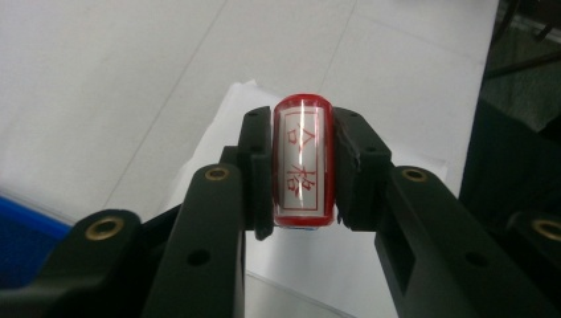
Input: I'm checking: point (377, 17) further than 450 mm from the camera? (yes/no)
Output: No.
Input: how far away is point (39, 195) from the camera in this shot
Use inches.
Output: 6.6 in.
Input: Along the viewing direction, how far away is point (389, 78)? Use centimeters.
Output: 20.3 cm.
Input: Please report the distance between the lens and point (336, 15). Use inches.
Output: 8.6 in.
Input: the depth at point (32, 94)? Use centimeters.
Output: 18.5 cm.
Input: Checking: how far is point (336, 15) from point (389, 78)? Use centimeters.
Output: 6.5 cm.
